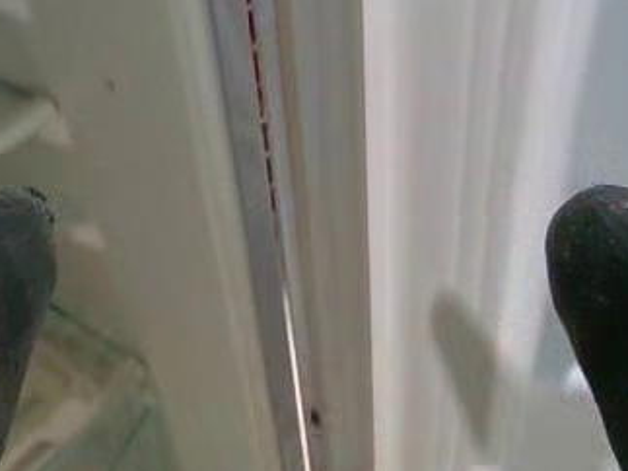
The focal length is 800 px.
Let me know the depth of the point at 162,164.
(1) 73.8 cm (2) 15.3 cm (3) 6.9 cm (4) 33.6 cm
(4)

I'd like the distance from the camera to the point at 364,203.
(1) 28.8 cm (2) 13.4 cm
(1)

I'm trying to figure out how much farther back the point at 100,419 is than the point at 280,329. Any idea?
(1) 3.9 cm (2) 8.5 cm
(2)

